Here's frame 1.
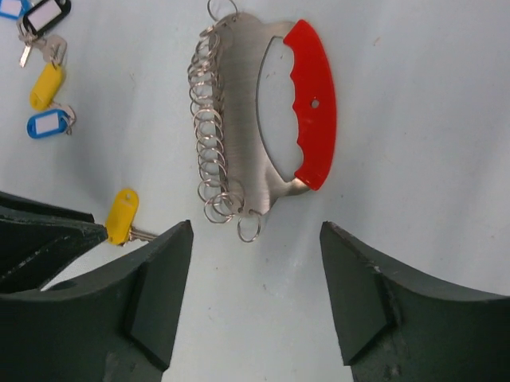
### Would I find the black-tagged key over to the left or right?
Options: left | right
left

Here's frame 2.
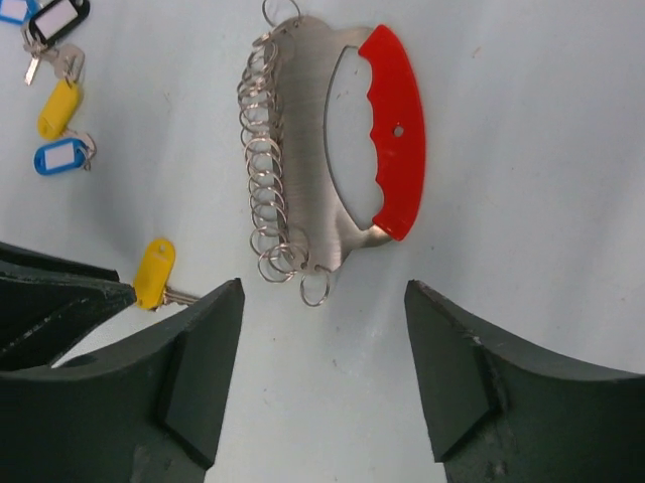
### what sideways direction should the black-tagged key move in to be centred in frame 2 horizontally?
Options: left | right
right

